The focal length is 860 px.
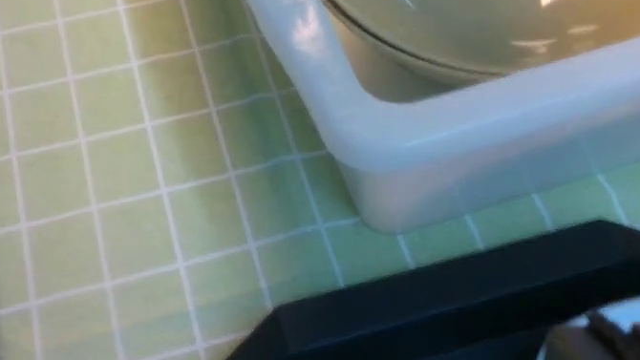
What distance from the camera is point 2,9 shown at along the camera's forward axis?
537 millimetres

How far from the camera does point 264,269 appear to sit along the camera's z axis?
1.458 feet

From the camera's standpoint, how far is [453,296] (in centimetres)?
40.6

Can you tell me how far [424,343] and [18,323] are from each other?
20.2 cm

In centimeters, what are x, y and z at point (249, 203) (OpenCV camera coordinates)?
(-3.8, 1.3, 46.4)

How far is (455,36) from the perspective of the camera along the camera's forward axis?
488 millimetres

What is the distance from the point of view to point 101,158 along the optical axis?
1.579ft

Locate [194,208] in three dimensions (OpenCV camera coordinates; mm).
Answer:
(-68, 15, 464)

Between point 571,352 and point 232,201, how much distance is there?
0.370 meters

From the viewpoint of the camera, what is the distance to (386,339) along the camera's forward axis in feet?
1.323

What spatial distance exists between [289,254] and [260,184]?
0.045m

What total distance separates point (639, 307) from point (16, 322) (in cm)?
30.3

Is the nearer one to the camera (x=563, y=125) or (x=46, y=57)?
(x=563, y=125)

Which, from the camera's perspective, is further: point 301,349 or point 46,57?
point 46,57

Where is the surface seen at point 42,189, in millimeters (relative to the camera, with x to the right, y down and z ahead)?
(-152, 5, 472)

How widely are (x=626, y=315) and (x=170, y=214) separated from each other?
233mm

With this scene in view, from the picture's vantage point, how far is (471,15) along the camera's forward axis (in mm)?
498

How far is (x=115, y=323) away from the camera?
0.433 meters

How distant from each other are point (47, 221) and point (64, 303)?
50 millimetres

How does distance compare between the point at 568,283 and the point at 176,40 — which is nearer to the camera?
the point at 568,283

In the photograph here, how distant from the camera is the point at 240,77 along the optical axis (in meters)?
0.506
